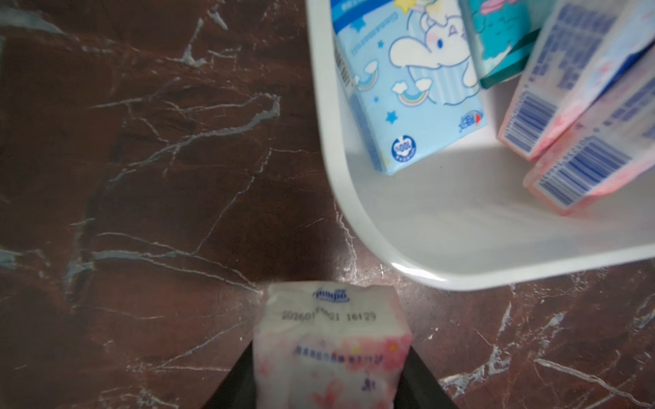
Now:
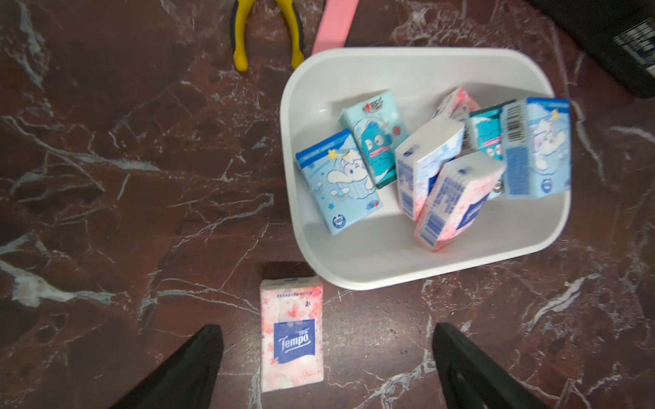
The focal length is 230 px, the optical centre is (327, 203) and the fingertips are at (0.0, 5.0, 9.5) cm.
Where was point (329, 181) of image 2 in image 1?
[392, 62]
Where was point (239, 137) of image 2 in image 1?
out of view
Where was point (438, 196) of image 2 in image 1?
[633, 103]
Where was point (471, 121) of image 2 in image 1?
out of view
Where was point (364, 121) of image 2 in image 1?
out of view
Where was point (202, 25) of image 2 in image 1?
out of view
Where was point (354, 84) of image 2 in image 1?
out of view
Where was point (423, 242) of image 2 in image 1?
[545, 197]
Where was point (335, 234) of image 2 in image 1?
[394, 172]
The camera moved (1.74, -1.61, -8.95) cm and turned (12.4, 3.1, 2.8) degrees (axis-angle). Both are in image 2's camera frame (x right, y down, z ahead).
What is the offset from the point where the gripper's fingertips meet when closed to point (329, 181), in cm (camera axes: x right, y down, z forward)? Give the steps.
In image 1: (392, 62)
Lens distortion: small
Without the rotation = (392, 62) rotated by (-12.4, -3.1, -2.8) degrees = (368, 122)
Parallax in y = 122 − 181 = -59 px
Pixels from centre = 122 − 203 = -81 px
Depth = (focal length × move down − pixels from centre × move ahead) ÷ parallax = (230 × (-1.61) − (-81) × (-8.95)) ÷ (-59) = (-370.3 − 724.95) ÷ (-59) = -1095.25 ÷ (-59) = 18.6 cm
Right of the camera = (x − centre x) × depth ÷ focal length = (329 − 327) × 18.6 ÷ 230 = 0.2 cm
Down from the camera = (y − centre y) × depth ÷ focal length = (181 − 203) × 18.6 ÷ 230 = -1.8 cm
Offset = (right, down, depth) − fingertips = (0.2, -1.8, 18.6) − (0.0, 5.0, 9.5) = (0.2, -6.8, 9.1) cm
Would closing now pinch that exact spot? no
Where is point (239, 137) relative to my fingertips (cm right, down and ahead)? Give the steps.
In image 1: out of view, so can't triangulate
Depth by eye ≈ 21.2 cm
Right of the camera ≈ -8.1 cm
Down from the camera ≈ -5.7 cm
Offset = (right, down, depth) − fingertips = (-8.1, -5.7, 21.2) − (0.0, 5.0, 9.5) = (-8.1, -10.7, 11.7) cm
Would closing now pinch that exact spot? no
